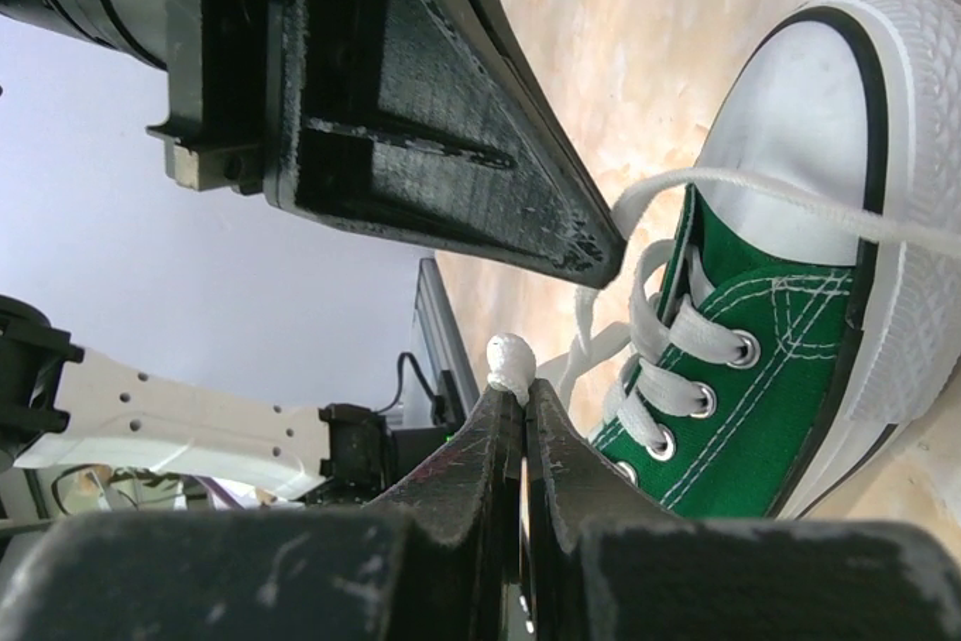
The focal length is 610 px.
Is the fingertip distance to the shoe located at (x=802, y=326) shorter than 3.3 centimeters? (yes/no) no
